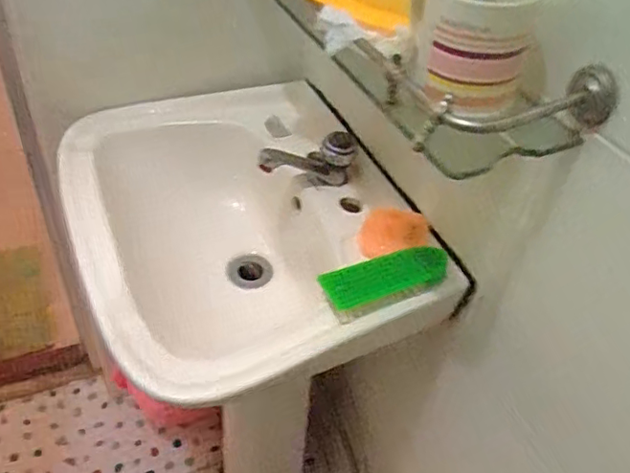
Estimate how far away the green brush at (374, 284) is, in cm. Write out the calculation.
Edges: (327, 300), (447, 263)
True size parallel to the image plane ≈ 13.0 cm
Apparent size = √((447 − 327)² + (300 − 263)²) = 126 px
Focal length ≈ 560 px
Depth = focal length × true size / apparent size = 560 × 13.0 / 126 = 57.8 cm
